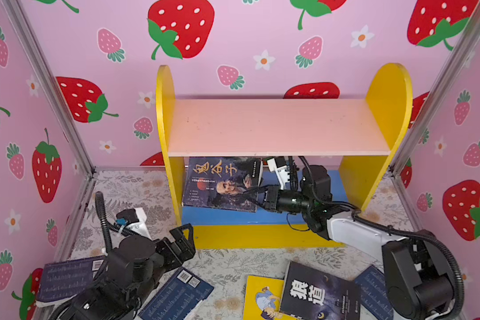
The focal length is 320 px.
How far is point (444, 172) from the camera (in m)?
1.03
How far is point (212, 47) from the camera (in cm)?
93.1
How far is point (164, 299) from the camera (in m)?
0.91
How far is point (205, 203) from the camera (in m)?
0.89
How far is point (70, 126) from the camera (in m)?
1.10
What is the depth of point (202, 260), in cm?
99.2
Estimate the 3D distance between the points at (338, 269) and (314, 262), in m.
0.07
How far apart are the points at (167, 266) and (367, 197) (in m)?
0.53
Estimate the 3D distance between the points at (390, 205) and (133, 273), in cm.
96.5
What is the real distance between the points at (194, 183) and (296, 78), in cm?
46.3
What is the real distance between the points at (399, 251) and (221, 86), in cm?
73.1
